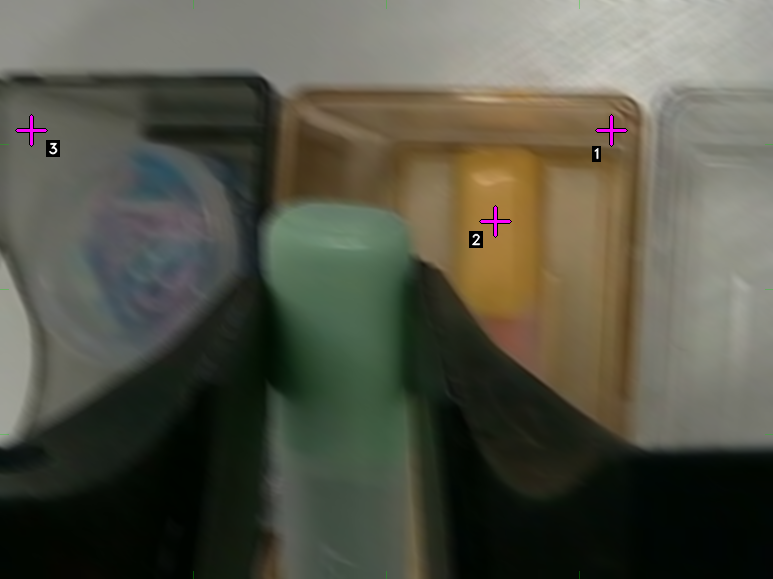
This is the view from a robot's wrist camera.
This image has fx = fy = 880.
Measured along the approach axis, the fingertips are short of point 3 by 7.1cm.
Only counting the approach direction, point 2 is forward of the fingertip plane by 5.7cm.
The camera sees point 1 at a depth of 18.9cm.
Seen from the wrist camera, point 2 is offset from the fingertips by 3.7cm right.
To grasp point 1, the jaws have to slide right.
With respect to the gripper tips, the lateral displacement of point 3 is 8.1cm left.
